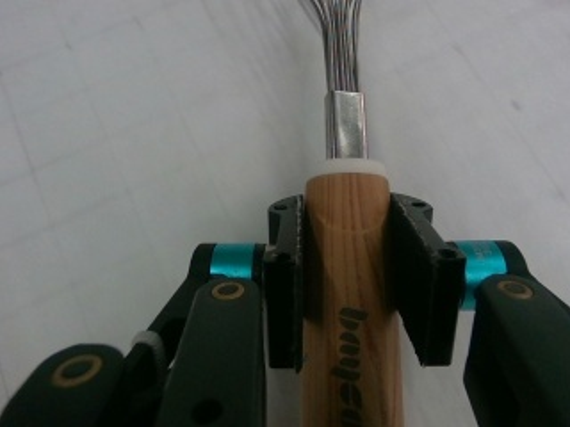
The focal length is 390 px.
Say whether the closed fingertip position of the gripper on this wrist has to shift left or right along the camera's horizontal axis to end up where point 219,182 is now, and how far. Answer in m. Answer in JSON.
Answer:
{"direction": "left", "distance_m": 0.034}

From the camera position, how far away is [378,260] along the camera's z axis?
0.079 metres

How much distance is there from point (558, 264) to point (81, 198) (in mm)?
141

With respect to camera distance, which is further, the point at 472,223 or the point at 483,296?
the point at 472,223

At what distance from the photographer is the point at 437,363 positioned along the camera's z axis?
0.070m

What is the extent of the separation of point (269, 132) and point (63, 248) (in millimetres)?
69

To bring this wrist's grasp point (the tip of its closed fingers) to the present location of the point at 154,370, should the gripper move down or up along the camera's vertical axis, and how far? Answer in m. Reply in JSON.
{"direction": "down", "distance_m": 0.016}

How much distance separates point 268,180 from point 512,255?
0.069 m

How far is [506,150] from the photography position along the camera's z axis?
11.7 cm

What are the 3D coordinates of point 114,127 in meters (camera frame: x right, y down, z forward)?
(-0.053, -0.027, 0.124)

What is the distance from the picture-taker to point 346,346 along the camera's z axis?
0.076 meters

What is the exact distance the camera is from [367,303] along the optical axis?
0.252ft

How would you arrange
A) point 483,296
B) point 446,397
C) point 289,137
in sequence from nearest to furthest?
point 483,296
point 446,397
point 289,137

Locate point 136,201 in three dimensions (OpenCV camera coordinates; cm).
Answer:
(-4.4, -0.3, 11.7)

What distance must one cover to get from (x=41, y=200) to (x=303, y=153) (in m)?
0.079

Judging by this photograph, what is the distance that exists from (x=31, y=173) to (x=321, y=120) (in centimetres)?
9.0

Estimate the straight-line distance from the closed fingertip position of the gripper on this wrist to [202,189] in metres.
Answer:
0.042

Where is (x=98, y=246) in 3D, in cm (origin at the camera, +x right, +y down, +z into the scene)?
(-5.3, 0.9, 11.4)

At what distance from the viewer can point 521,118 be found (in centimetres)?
12.0

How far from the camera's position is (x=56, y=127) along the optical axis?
0.408ft

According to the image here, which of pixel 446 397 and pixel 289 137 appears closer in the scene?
pixel 446 397

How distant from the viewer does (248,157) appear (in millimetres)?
119

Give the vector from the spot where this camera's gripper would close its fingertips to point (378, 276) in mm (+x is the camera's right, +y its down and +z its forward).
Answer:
(4, 7, -33)

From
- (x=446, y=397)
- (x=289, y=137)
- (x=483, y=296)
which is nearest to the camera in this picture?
(x=483, y=296)

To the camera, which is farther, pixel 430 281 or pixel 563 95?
pixel 563 95

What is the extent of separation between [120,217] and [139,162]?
0.058 ft

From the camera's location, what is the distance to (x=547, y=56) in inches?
4.96
